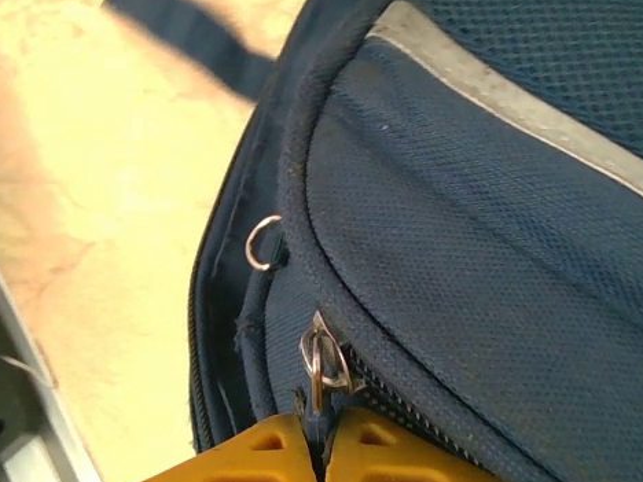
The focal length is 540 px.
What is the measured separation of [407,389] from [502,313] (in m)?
0.02

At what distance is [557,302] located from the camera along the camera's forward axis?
3.14 inches

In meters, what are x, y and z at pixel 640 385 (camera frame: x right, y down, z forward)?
(0.045, 0.020, 0.074)

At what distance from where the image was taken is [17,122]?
28.4cm

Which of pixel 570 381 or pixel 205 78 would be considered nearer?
pixel 570 381

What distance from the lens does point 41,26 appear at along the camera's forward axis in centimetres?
29.7

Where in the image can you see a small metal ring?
(263, 243)

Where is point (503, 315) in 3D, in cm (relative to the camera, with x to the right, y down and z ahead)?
(2.7, 1.1, 7.9)

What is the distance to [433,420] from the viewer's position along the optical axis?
7.6cm

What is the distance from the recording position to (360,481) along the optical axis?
2.72 inches

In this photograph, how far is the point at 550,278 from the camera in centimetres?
8.2

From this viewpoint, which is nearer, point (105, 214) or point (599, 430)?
point (599, 430)

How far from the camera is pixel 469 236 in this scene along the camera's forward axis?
0.284 feet

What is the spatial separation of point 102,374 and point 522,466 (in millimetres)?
204

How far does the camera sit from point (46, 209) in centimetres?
26.4

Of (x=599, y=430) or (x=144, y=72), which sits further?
(x=144, y=72)

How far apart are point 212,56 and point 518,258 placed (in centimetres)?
20.7

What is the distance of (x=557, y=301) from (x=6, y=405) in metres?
0.24

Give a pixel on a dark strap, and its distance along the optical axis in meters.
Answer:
[188,32], 0.259 meters
